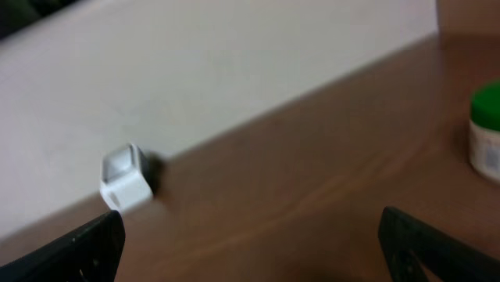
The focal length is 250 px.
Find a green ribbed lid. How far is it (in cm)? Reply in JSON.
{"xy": [485, 104], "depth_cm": 19.8}
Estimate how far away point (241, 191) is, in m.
0.413
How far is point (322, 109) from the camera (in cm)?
53.0
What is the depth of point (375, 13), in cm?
57.9
